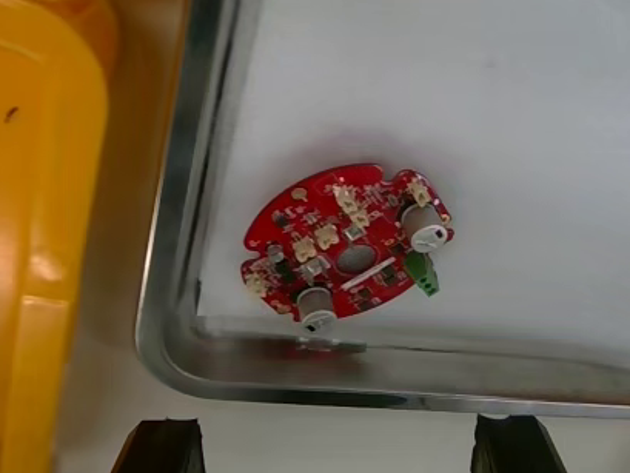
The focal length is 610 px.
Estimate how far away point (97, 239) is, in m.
0.257
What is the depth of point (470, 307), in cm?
30.1
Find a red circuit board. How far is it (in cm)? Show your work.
Pixel: (307, 233)
Opposite edges: (247, 284), (440, 198)
Size in pixels = √((440 - 247)² + (284 - 198)²) = 211 px
True size ≈ 9.2 cm
Depth = focal length · true size / size in pixels = 610 · 9.2 / 211 = 26.6 cm
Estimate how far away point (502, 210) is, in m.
0.277
